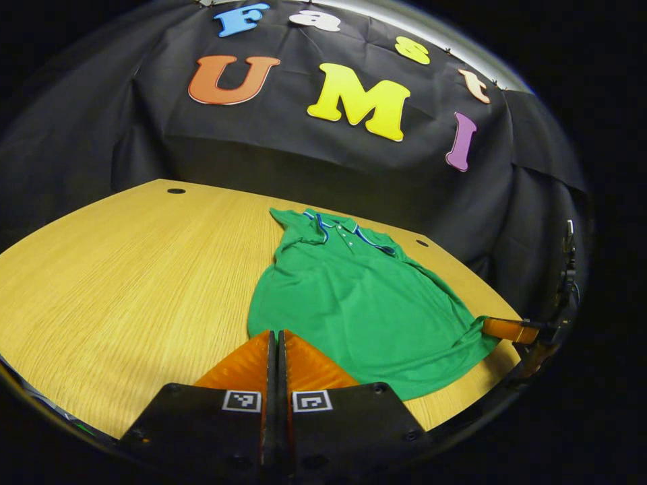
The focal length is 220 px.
In this picture, how far from the camera is the wooden bench at x=120, y=283?
a: 30.7 cm
b: 15.2 cm
b
Guess how far the surface at x=215, y=91 is from the lens.
a: 147.4 cm
b: 48.2 cm
c: 84.3 cm
d: 257.9 cm
b
Work out which of the surface at x=205, y=315 and the surface at x=114, y=225 is closer to the camera.
a: the surface at x=114, y=225
b: the surface at x=205, y=315
b
distance the wooden bench at x=120, y=283 and the surface at x=222, y=135
a: 60.6 cm
b: 32.4 cm
c: 17.3 cm
a
Camera-wise, the surface at x=430, y=281 or the surface at x=312, y=203, which is closer?
a: the surface at x=312, y=203
b: the surface at x=430, y=281
b
How far does the surface at x=178, y=213 sit from the surface at x=215, y=91?
a: 24.9 cm
b: 114.9 cm
c: 53.5 cm
c
